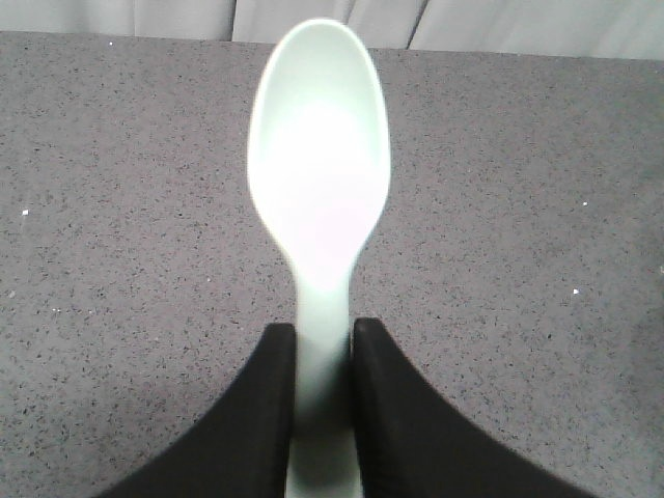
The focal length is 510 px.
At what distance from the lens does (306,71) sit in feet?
0.506

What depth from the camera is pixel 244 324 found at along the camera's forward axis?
0.414 m

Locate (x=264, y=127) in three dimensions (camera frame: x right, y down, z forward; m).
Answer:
(-0.016, -0.029, 0.151)

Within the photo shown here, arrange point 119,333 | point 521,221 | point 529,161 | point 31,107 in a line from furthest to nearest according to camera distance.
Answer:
point 529,161, point 521,221, point 31,107, point 119,333

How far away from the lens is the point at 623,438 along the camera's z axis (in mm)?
430

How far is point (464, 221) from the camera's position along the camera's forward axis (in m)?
0.526

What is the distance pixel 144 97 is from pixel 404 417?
511mm

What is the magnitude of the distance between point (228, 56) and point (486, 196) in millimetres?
325

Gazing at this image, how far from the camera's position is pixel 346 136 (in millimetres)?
154

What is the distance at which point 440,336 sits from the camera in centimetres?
44.7

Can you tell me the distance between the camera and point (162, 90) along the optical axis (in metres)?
0.535

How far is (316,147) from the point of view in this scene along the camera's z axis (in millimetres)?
152

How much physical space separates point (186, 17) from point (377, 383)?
1.849 ft

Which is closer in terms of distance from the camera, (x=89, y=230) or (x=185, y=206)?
(x=89, y=230)

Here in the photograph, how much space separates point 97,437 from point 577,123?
24.66 inches

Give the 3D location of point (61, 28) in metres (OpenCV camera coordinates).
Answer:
(-0.273, -0.210, 0.550)

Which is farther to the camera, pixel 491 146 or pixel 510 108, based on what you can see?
pixel 510 108

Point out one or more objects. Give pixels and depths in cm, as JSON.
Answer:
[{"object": "mint-green spoon", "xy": [319, 145], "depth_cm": 15.3}]
